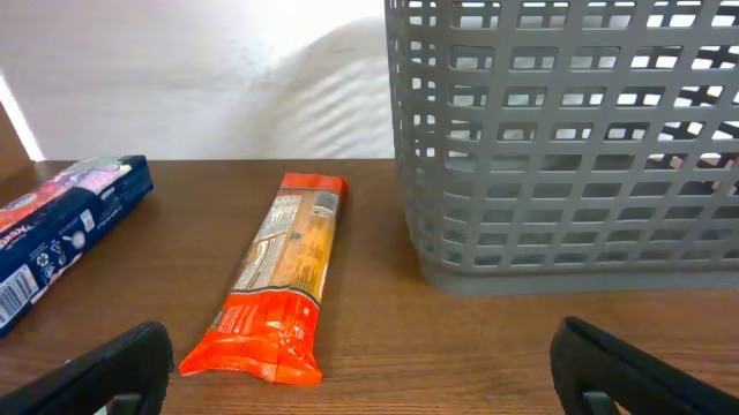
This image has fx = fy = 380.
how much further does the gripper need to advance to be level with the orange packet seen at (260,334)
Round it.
Approx. 5 in

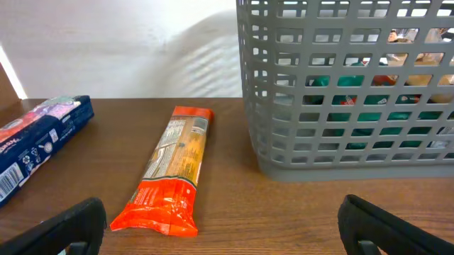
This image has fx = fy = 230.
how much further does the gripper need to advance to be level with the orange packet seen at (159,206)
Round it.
Approx. 5 in

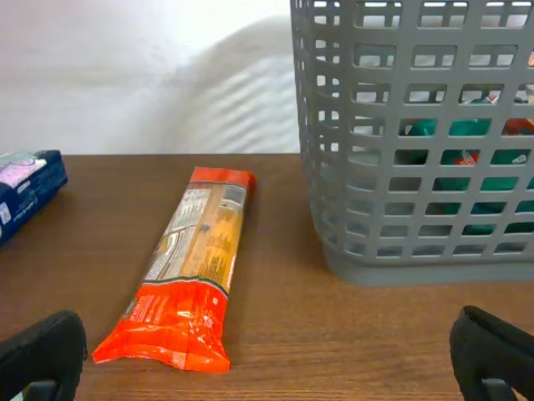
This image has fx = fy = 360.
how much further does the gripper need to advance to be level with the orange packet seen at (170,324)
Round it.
Approx. 5 in

